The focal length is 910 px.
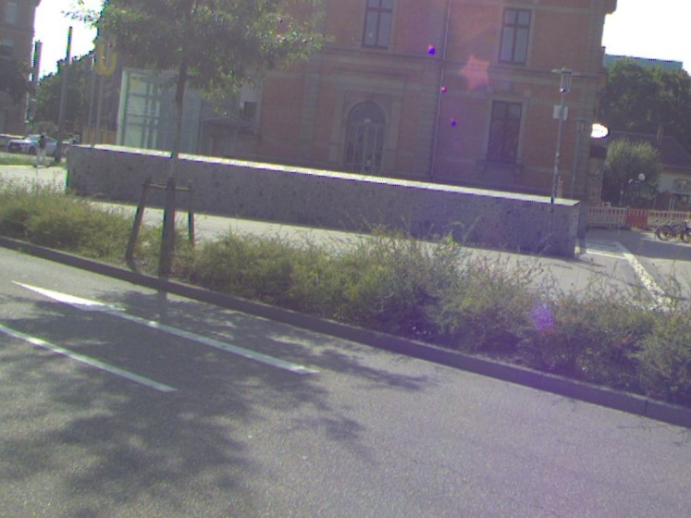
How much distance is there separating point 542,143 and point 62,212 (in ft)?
91.8

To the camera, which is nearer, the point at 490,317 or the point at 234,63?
the point at 490,317

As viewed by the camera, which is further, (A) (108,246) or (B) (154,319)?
(A) (108,246)

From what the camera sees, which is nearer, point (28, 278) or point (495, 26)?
point (28, 278)

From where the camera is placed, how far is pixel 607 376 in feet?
26.7

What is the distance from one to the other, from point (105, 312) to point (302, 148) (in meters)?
32.7

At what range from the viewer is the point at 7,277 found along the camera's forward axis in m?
11.4

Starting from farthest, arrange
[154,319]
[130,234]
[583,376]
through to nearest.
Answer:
[130,234]
[154,319]
[583,376]

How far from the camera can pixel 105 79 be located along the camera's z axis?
27.8 m

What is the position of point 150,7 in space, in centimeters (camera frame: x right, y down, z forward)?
(-259, -327, 1262)

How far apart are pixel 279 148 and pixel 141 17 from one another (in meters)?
31.2

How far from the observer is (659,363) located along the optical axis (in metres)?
7.30

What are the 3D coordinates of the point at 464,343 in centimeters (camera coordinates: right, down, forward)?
(121, 82, 909)

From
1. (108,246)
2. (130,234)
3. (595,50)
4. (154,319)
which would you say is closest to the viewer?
(154,319)

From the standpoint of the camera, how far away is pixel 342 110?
41186 mm

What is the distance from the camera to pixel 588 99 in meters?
38.9

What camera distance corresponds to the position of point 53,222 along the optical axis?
1451 centimetres

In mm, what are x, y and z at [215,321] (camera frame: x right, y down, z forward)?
(-1293, 608, 9686)

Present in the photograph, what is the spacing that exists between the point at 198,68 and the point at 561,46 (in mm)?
29489

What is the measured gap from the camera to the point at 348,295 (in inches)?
390

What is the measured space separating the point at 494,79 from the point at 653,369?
3391 cm

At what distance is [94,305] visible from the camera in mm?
9863

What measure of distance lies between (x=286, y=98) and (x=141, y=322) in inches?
1355
